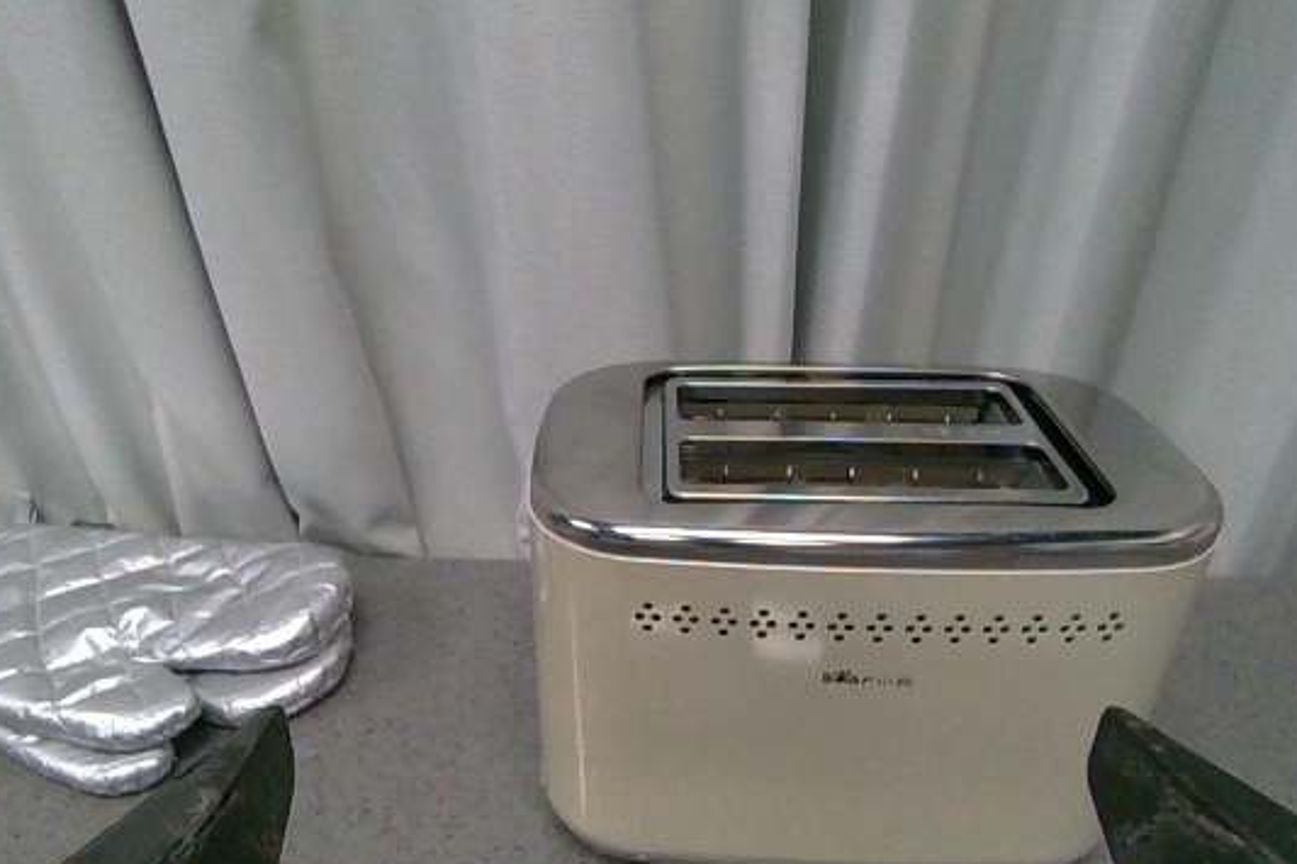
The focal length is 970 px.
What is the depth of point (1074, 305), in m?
0.539
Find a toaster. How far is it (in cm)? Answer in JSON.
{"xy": [848, 607], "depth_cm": 33.1}
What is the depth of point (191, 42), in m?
0.468
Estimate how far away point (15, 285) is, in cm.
55.7
